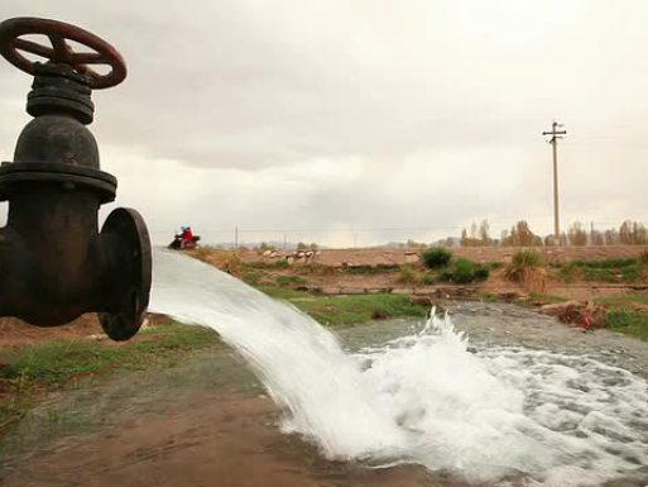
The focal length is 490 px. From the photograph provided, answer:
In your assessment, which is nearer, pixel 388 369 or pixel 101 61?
pixel 101 61

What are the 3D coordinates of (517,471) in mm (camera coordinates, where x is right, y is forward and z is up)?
(1381, 3420, -1623)

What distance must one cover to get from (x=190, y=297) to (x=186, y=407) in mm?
1538

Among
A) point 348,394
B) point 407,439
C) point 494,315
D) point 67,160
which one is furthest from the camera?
point 494,315

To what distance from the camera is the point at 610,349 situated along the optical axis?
771 centimetres

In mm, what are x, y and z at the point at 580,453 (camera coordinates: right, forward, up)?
(2029, 3764, -1659)

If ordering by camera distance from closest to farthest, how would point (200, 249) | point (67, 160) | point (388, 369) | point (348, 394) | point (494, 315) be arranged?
point (67, 160), point (348, 394), point (388, 369), point (494, 315), point (200, 249)

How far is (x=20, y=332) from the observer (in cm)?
830

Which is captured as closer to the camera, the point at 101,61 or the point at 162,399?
the point at 101,61

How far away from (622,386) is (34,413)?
20.3ft

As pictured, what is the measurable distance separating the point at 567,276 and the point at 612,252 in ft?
16.9

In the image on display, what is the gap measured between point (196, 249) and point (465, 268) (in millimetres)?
10116

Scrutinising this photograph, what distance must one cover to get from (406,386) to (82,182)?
173 inches

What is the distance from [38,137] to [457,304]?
42.8ft

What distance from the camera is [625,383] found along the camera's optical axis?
567cm

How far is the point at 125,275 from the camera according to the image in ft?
7.49

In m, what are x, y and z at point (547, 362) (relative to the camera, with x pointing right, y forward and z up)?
(3.21, 6.86, -1.71)

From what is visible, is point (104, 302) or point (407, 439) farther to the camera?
point (407, 439)

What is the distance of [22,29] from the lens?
2137mm

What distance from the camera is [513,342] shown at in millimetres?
8418

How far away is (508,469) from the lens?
3444mm

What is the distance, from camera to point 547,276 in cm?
1766

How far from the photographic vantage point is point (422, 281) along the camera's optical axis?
18665 mm
